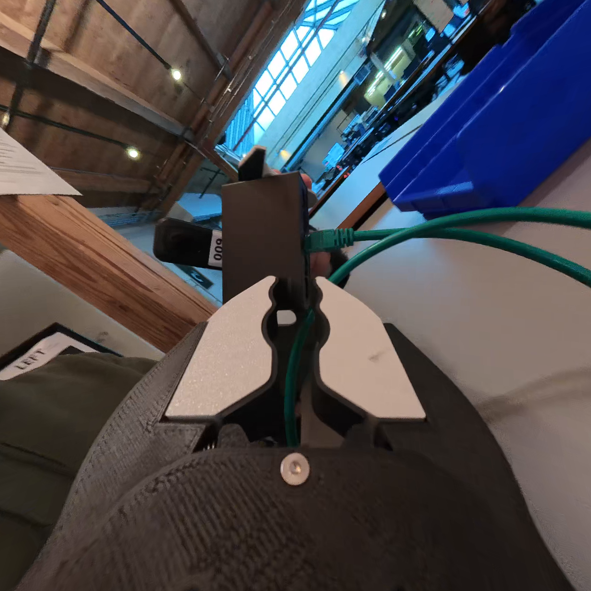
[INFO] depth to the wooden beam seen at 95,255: 743 mm
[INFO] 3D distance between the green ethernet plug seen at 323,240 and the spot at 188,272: 5101 mm
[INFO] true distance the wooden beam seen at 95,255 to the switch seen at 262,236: 826 mm
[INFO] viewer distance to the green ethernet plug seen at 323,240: 164 mm
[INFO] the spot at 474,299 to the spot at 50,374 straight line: 536 mm
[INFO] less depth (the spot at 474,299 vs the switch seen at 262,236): the switch seen at 262,236
